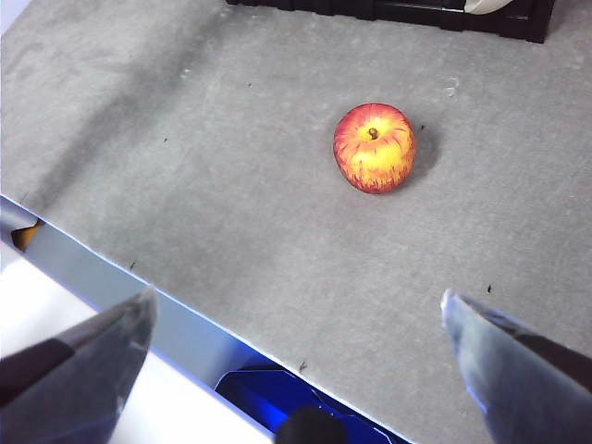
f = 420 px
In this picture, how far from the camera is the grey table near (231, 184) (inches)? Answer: 17.6
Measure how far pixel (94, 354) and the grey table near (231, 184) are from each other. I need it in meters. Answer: 0.359
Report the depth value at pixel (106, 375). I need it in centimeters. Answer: 10.1
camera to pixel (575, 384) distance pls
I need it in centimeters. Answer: 8.1
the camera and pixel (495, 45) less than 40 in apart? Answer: Yes
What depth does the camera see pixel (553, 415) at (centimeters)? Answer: 8.7
